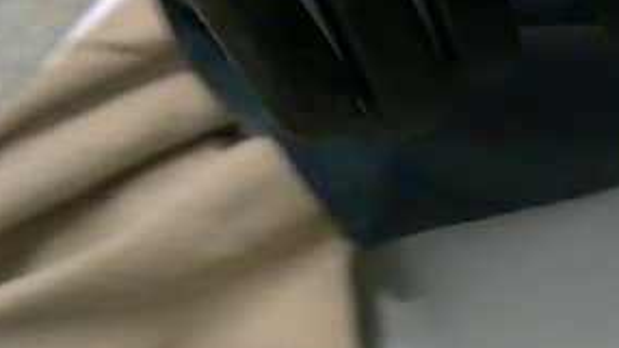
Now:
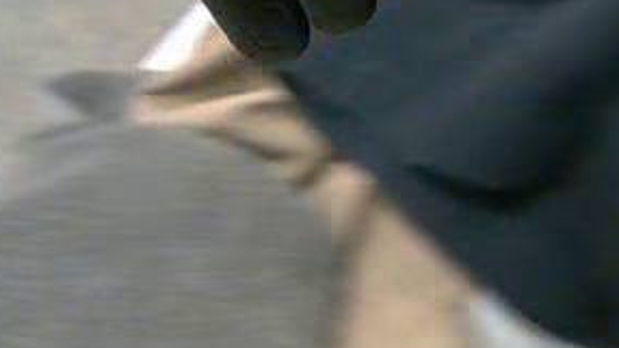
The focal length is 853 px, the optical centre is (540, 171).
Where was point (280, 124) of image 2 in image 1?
out of view
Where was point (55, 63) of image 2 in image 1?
out of view
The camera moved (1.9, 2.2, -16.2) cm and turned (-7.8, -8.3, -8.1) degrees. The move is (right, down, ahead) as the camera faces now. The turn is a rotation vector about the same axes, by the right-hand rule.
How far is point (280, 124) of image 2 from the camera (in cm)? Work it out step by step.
Same point in image 1: out of view, so can't triangulate
Depth ≈ 39.4 cm
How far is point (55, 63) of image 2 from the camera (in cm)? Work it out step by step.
Same point in image 1: out of view, so can't triangulate
Depth ≈ 64.2 cm
